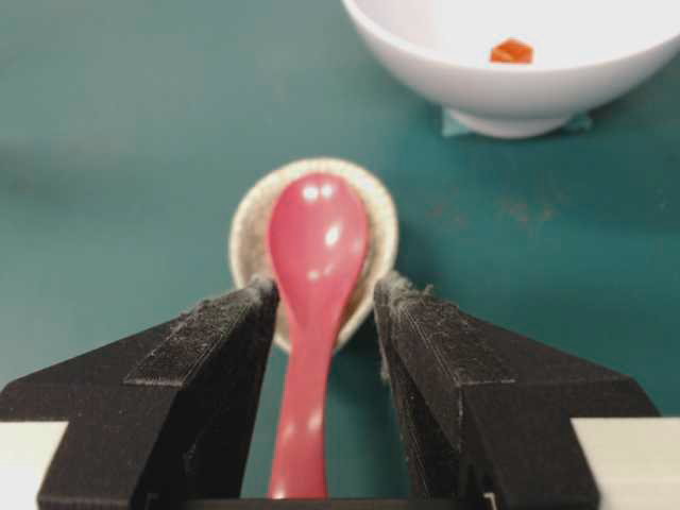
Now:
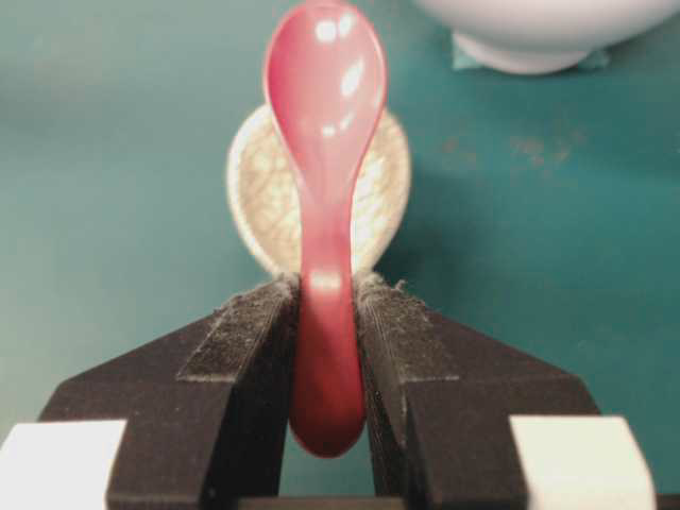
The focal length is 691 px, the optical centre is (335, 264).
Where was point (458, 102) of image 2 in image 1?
[448, 167]
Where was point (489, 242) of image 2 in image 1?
[475, 299]
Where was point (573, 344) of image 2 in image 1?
hidden
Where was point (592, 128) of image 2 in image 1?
[575, 187]
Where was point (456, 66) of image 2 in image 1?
[445, 133]
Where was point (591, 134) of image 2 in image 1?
[574, 193]
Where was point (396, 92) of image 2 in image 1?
[390, 160]
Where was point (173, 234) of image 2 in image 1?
[181, 298]
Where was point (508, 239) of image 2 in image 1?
[493, 296]
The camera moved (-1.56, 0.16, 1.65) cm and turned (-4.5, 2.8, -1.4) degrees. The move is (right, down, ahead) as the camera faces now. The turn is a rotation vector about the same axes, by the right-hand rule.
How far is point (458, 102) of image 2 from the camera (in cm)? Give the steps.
Match in image 1: (448, 167)
Lens distortion: small
With the camera's turn undone = (448, 167) rotated by (4.5, -2.8, 1.4) degrees = (418, 114)
Parallax in x = 418 − 458 = -40 px
Pixels from centre = 418 − 335 = 83 px
Depth = (focal length × move right − pixels from centre × move ahead) ÷ parallax = (691 × (-1.56) − 83 × 1.65) ÷ (-40) = (-1077.96 − 136.95) ÷ (-40) = -1214.91 ÷ (-40) = 30.4 cm
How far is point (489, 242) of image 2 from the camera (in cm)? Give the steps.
Match in image 1: (475, 299)
Lens distortion: small
With the camera's turn undone = (475, 299) rotated by (4.5, -2.8, 1.4) degrees = (440, 248)
Parallax in x = 440 − 489 = -49 px
Pixels from centre = 440 − 335 = 105 px
Depth = (focal length × move right − pixels from centre × move ahead) ÷ parallax = (691 × (-1.56) − 105 × 1.65) ÷ (-49) = (-1077.96 − 173.25) ÷ (-49) = -1251.21 ÷ (-49) = 25.5 cm
